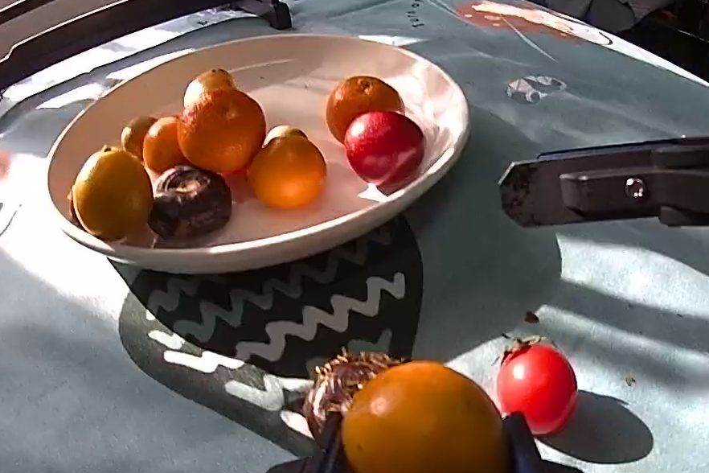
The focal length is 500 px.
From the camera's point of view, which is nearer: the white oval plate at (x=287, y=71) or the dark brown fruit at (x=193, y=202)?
the dark brown fruit
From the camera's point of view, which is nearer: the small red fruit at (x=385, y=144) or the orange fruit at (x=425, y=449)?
the orange fruit
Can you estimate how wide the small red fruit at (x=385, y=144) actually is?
4 cm
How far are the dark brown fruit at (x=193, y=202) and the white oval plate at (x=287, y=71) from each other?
19 cm
